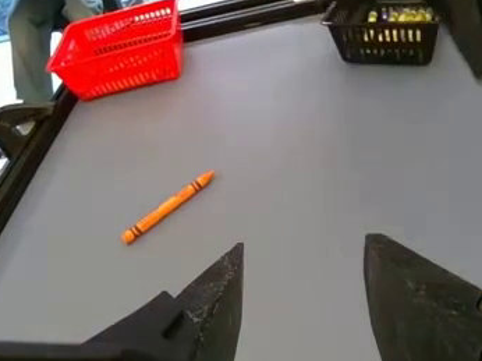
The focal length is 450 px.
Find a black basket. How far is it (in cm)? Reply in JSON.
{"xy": [382, 42], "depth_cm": 42.6}
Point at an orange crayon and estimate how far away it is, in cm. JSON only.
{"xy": [131, 234], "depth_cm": 34.5}
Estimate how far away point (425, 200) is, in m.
0.31
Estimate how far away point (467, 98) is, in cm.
37.9
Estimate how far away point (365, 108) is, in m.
0.40
